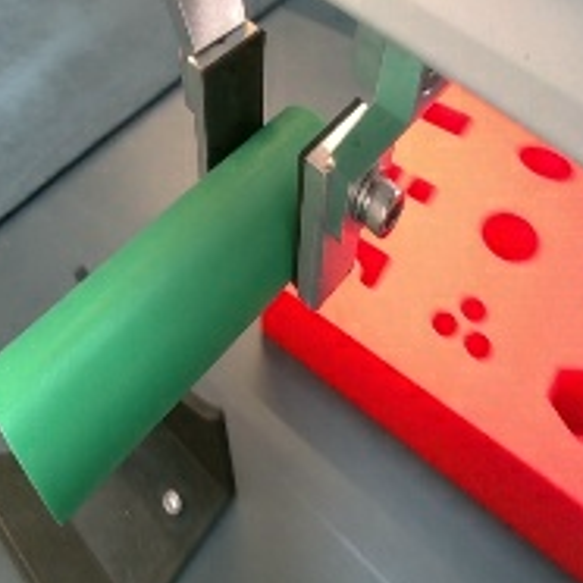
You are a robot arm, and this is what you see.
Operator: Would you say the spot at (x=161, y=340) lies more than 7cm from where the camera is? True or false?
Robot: true
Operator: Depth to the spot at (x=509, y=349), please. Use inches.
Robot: Its depth is about 11.2in.
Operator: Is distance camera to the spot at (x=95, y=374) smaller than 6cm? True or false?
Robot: false
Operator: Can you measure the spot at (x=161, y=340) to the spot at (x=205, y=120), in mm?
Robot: Around 52mm, point to point.
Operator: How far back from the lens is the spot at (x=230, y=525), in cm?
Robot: Looks like 28.2cm.
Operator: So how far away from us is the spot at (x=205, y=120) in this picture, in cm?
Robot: It's roughly 14.2cm from the lens.
